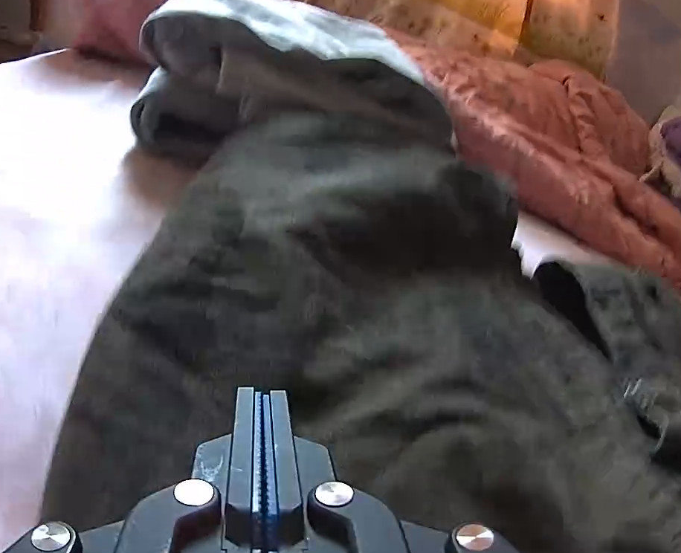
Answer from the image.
Prompt: How far off is the point at [601, 276] from whoever took this picture? (Unit: millimeters) No need to be exact. Tell me briefly.
Response: The distance between the lens and the point at [601, 276] is 275mm.

Prompt: Is distance camera to the point at [78, 198] smaller than 90mm?
Response: no

Prompt: Let me check the distance from the point at [601, 276] to the point at [189, 358]. (Unit: millimeters) No need to be exact. Tell me briefly.
Response: Measured in 3D, the distance from the point at [601, 276] to the point at [189, 358] is 268mm.

Prompt: Judging from the image, how far is the point at [534, 172] from the point at [63, 222]? (Unit: millimeters) No need to be exact. Tell me briefly.
Response: The estimated distance from the point at [63, 222] to the point at [534, 172] is 568mm.

